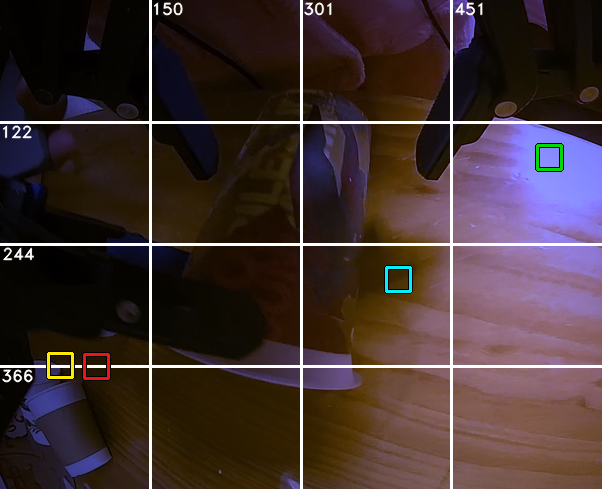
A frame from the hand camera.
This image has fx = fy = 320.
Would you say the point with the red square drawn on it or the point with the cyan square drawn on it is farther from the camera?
point with the red square drawn on it

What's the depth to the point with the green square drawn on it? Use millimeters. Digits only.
115

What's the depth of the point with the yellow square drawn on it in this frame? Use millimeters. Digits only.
250

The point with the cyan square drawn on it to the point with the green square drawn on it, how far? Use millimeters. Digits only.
99

